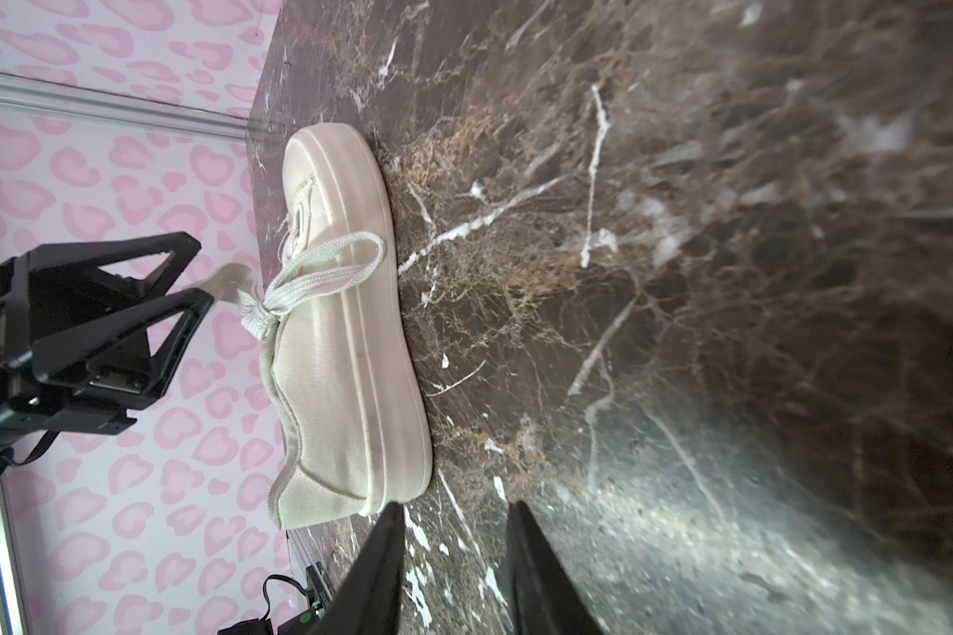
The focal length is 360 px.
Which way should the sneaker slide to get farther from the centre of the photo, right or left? Left
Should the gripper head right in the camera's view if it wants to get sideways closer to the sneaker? No
